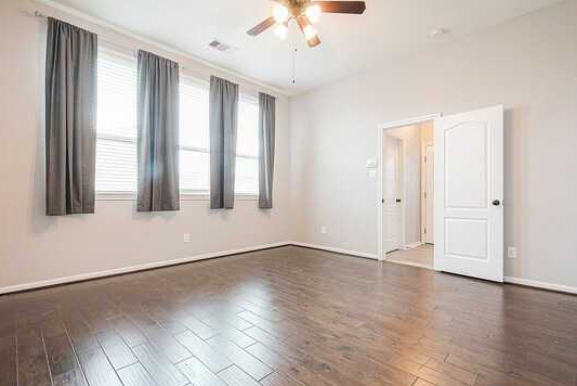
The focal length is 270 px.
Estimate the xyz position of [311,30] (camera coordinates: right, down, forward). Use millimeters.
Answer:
(244, -1672, 2817)

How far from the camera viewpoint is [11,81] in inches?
112

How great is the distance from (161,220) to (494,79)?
4.69 m

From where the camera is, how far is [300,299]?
8.59 feet

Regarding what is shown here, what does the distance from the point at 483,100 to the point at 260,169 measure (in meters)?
3.57

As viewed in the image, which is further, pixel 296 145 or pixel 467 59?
pixel 296 145

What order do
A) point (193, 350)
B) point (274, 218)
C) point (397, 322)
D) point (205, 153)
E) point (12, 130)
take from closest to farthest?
point (193, 350) → point (397, 322) → point (12, 130) → point (205, 153) → point (274, 218)

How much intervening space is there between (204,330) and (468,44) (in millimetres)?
4399

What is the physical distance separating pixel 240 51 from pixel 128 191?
8.16 ft

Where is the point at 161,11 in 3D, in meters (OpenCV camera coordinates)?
(-1.43, -2.06, 3.16)

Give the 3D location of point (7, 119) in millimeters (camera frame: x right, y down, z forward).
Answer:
(-2804, -727, 2811)

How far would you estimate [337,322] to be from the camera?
2.12m

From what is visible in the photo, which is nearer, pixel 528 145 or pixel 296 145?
pixel 528 145

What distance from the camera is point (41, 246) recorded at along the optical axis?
2966 millimetres

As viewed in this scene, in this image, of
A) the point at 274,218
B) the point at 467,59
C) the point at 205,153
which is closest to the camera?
the point at 467,59

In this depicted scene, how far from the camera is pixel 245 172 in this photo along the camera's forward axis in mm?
5013

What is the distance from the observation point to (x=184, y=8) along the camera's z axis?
3.10 metres

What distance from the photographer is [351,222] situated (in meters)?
4.72

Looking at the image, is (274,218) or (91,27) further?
(274,218)

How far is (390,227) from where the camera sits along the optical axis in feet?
16.1

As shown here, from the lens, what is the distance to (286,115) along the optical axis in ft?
19.0

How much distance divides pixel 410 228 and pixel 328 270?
9.50 feet

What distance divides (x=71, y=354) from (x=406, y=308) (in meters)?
2.50
